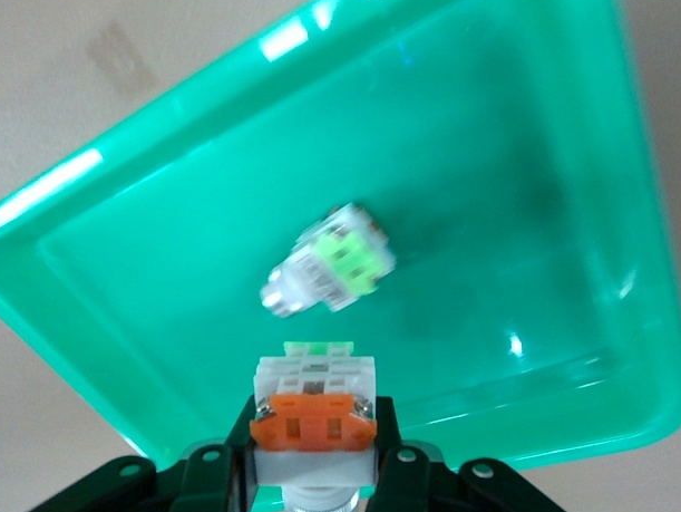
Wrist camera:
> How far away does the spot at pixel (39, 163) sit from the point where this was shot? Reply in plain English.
The camera is 230 mm from the spot at pixel (39, 163).
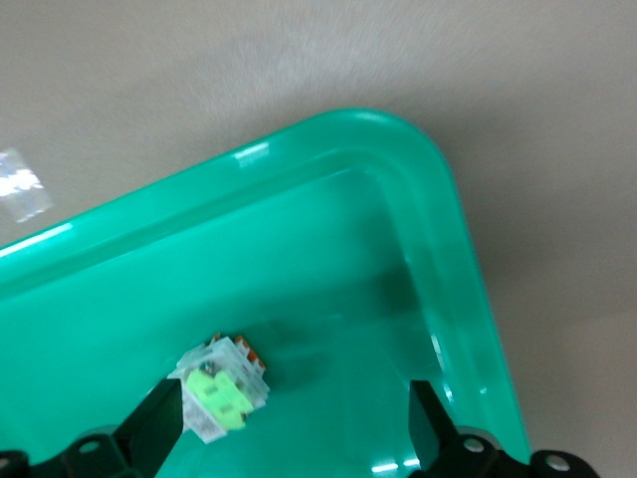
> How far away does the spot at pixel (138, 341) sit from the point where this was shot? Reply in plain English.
The camera is 206 mm from the spot at pixel (138, 341).
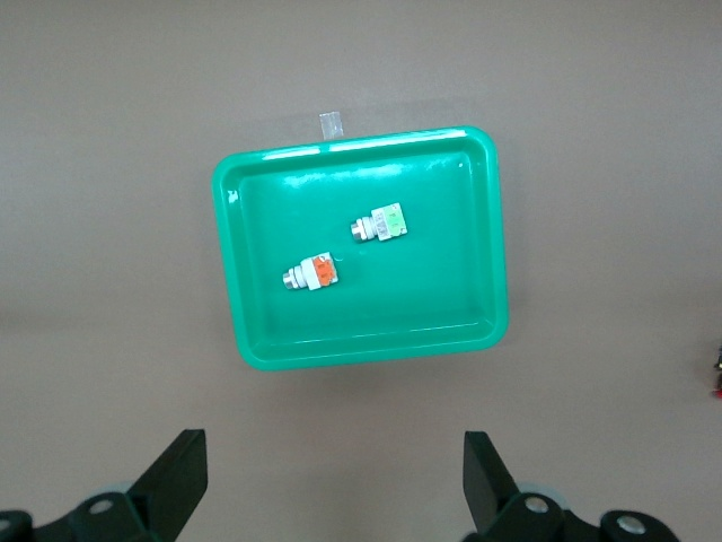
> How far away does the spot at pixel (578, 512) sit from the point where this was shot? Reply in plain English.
The camera is 590 mm from the spot at pixel (578, 512).
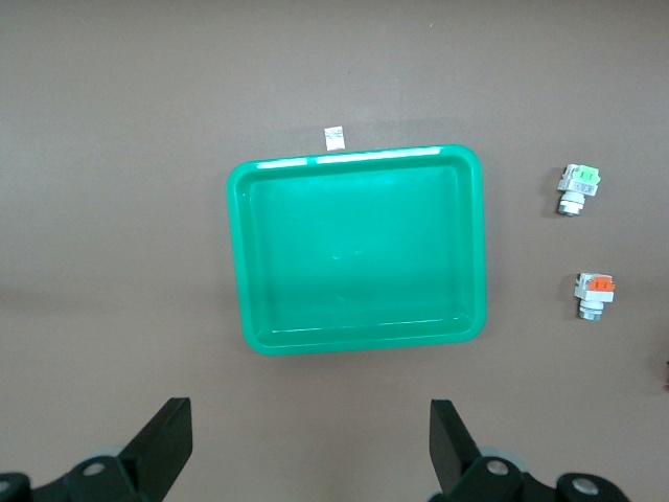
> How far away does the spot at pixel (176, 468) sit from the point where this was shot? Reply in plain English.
The camera is 137 mm from the spot at pixel (176, 468).
